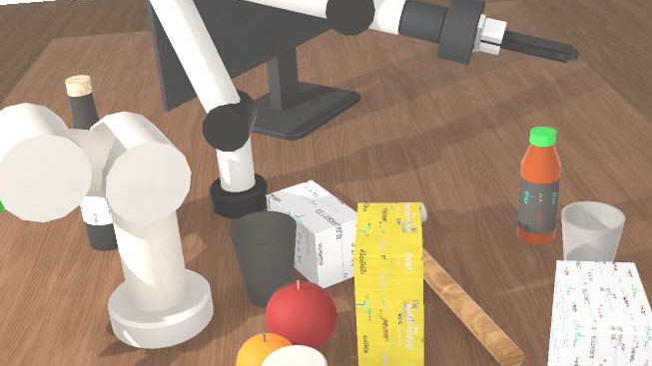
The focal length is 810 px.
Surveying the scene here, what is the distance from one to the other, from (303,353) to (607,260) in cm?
39.6

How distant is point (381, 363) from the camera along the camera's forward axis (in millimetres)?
793

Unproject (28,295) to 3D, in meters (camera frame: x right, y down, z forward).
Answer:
(-0.366, 0.139, 0.979)

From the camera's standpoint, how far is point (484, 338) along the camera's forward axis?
83.3 centimetres

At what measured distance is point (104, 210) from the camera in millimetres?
1035

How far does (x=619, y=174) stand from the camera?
1.171 m

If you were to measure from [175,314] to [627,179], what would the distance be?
0.672m

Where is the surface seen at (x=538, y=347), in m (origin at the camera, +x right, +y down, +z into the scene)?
(0.220, 0.171, 0.844)

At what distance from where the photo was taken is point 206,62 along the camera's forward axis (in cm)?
103.3

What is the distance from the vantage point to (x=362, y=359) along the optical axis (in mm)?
793

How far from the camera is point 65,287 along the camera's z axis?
990 mm

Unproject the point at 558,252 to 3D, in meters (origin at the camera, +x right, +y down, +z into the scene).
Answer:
(0.284, 0.086, 0.999)

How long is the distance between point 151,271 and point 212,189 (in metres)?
0.286

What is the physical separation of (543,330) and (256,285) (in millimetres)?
317

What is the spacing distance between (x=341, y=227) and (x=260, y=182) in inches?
9.29

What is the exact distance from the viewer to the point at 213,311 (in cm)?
92.2

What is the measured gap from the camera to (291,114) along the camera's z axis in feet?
4.652
